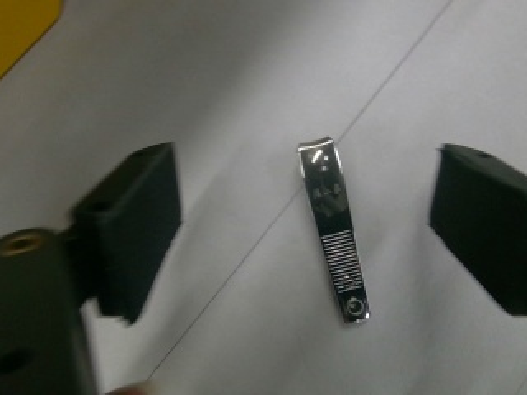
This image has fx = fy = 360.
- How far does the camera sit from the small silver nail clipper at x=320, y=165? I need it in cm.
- 10.8 cm
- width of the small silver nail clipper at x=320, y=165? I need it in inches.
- 0.4 in
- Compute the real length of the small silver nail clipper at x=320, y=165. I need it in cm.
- 5.7 cm
